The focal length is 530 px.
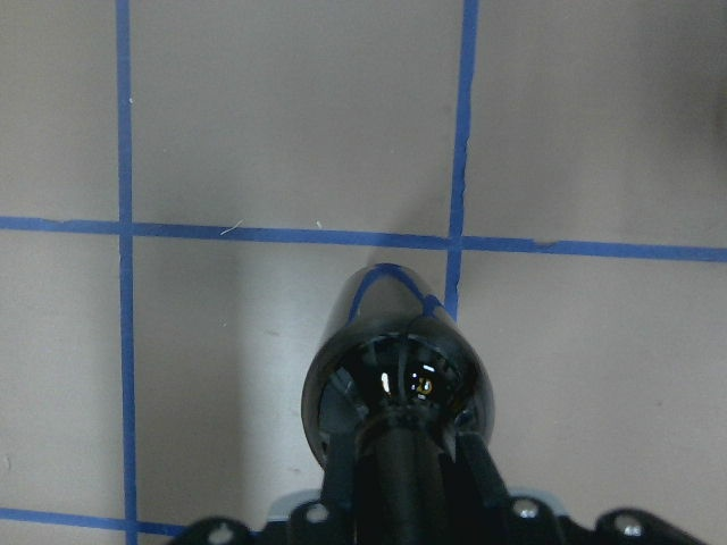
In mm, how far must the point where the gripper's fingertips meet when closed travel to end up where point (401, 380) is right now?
26

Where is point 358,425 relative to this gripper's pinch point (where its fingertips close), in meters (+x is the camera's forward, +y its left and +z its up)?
(0.006, 0.015, 0.011)

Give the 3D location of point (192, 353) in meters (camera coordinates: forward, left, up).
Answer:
(0.397, 0.135, -0.064)

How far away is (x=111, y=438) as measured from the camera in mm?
412

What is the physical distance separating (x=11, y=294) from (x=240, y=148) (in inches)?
8.41

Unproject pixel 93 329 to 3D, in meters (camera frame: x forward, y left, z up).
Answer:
(0.401, 0.212, -0.047)

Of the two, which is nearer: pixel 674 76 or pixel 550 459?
pixel 674 76

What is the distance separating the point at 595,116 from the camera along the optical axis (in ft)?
1.16

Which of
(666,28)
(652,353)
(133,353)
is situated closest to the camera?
(666,28)

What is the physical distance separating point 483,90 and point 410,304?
0.17 m

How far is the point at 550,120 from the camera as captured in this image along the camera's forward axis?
35.6 centimetres

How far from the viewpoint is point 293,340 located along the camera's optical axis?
0.39 meters

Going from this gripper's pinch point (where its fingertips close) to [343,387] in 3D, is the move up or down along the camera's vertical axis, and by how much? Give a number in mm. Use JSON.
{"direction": "up", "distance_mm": 20}

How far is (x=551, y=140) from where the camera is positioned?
1.175ft

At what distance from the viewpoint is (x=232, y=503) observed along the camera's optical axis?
0.41 meters

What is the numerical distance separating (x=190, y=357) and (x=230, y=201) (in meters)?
0.12

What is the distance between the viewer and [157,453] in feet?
1.35

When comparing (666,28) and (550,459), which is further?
(550,459)

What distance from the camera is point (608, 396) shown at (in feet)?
1.24

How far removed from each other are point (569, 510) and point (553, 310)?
0.503 ft

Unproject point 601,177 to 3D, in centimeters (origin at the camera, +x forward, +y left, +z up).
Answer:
(35.9, -15.8, 6.3)

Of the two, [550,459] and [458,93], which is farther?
[550,459]

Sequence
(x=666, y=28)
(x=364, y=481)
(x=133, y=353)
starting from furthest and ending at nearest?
(x=133, y=353), (x=666, y=28), (x=364, y=481)

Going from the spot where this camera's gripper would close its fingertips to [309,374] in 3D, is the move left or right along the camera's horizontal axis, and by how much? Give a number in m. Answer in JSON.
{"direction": "left", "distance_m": 0.033}

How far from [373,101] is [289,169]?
2.98 inches

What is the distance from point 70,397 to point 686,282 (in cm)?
46.6

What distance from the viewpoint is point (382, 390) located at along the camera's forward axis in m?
0.17
